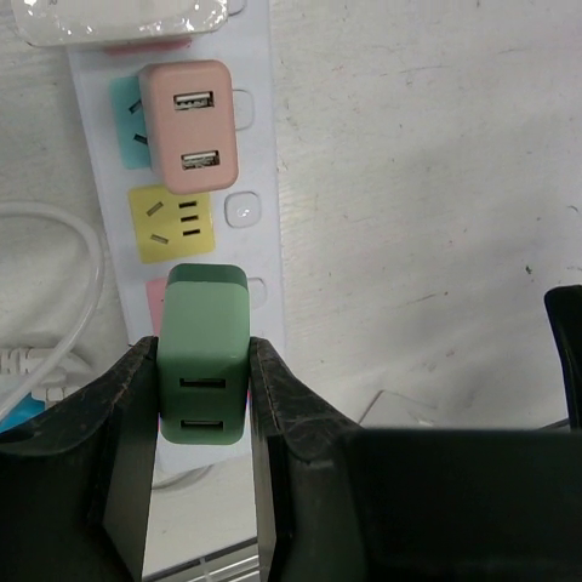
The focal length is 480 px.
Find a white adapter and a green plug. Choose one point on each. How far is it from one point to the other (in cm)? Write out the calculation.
White adapter: at (47, 23), depth: about 12.0 cm
Green plug: at (204, 332), depth: about 13.2 cm
Difference in the image plane: about 8.9 cm
Depth difference = 13.2 - 12.0 = 1.2 cm
Distance = sqrt(difference in the image plane^2 + depth difference^2) = sqrt(8.9^2 + 1.2^2) = 9.0 cm
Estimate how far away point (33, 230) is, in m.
0.22
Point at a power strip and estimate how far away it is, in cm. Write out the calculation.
Location: (241, 212)
Edge pixels: (97, 184), (277, 175)
Span in the image = sqrt((277 - 97)^2 + (184 - 175)^2) = 180 px
Real span: about 7.7 cm
Distance from the camera = focal length * real span / span in the image = 480 * 7.7 / 180 = 20.5 cm
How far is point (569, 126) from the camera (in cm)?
27.4
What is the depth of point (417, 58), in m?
0.23
